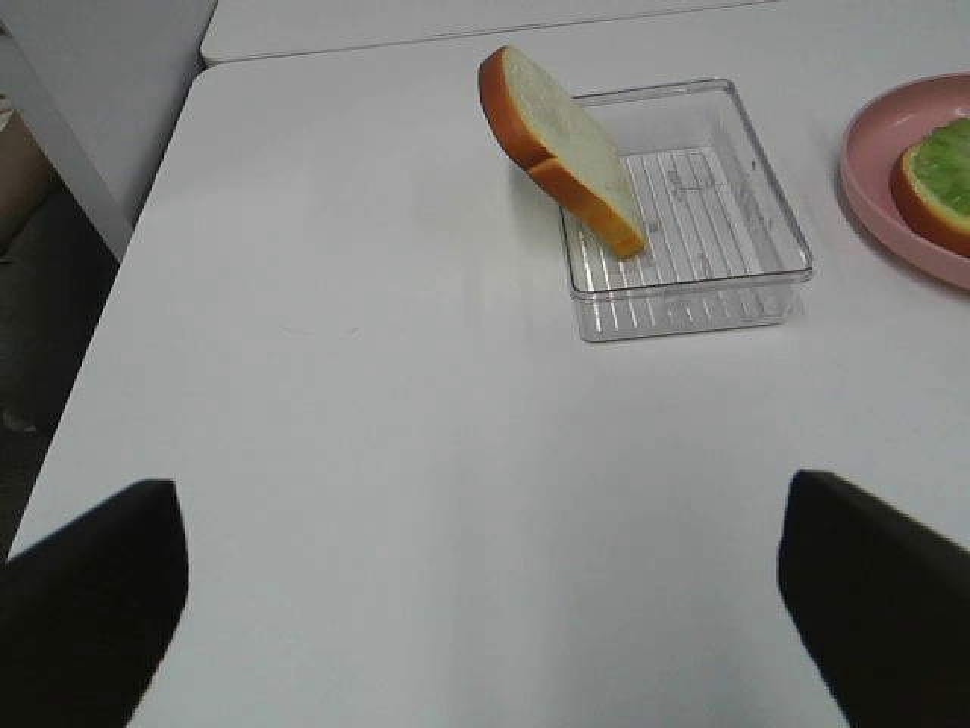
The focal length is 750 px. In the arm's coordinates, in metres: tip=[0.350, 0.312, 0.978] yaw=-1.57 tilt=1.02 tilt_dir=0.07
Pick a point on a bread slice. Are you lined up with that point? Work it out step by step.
Bread slice: at (543, 129)
Where the gripper would land if it went straight down: below the image
Offset right in the image ≈ 0.020 m
Offset up in the image ≈ 0.307 m
Image right, in the arm's axes = (cos(yaw), sin(yaw)) = (cos(-1.57), sin(-1.57)) = (0.001, -1.000)
Image up, in the arm's axes = (-sin(yaw), cos(yaw)) = (1.000, 0.001)
Move = offset right × image right + offset up × image up = 0.020 × (0.001, -1.000) + 0.307 × (1.000, 0.001) = (0.307, -0.020) m
Target = tip + move = (0.350, 0.312) + (0.307, -0.020) = (0.657, 0.292) m
Distance to move = √(0.307² + (-0.020)²) = 0.308 m
Lined up (within 0.02 m)? 0.308 ≥ 0.02, so no
